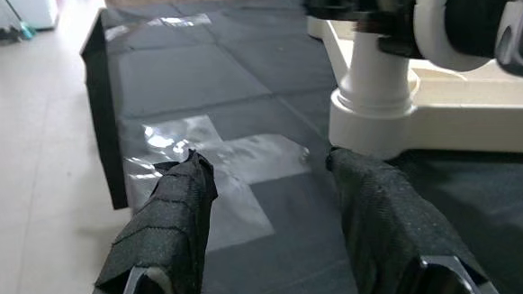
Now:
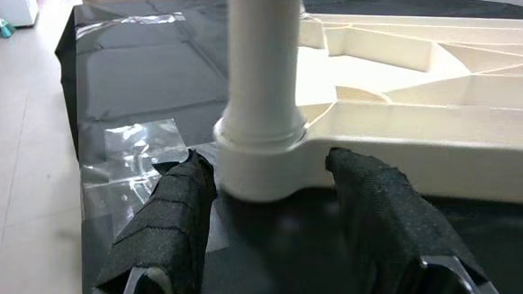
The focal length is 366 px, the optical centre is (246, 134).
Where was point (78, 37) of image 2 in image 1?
[108, 38]
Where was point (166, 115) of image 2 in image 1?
[200, 112]
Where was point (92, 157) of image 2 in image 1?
[134, 150]
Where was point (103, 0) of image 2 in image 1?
[126, 3]
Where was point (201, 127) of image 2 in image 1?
[235, 124]
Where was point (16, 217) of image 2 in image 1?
[39, 214]
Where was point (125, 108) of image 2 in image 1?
[160, 106]
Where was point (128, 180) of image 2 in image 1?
hidden
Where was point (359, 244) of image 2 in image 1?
on the gripper
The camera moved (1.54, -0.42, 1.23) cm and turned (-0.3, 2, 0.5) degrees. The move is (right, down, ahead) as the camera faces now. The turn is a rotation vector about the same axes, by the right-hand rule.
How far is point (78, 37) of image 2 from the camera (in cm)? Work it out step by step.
In image 1: (108, 38)
Lens distortion: small
Without the rotation = (108, 38) rotated by (0.3, -2, -0.5) degrees = (92, 36)
Parallax in x = 92 - 78 = 14 px
Pixels from centre = 92 - 246 = -154 px
Depth = (focal length * move right - pixels from centre * move ahead) / parallax = (366 * 1.54 - (-154) * 1.23) / 14 = (563.64 - (-189.42)) / 14 = 753.06 / 14 = 53.8 cm
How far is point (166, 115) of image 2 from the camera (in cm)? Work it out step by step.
In image 1: (200, 112)
Lens distortion: small
Without the rotation = (200, 112) rotated by (0.3, -2, -0.5) degrees = (187, 110)
Parallax in x = 187 - 166 = 21 px
Pixels from centre = 187 - 246 = -59 px
Depth = (focal length * move right - pixels from centre * move ahead) / parallax = (366 * 1.54 - (-59) * 1.23) / 21 = (563.64 - (-72.57)) / 21 = 636.21 / 21 = 30.3 cm
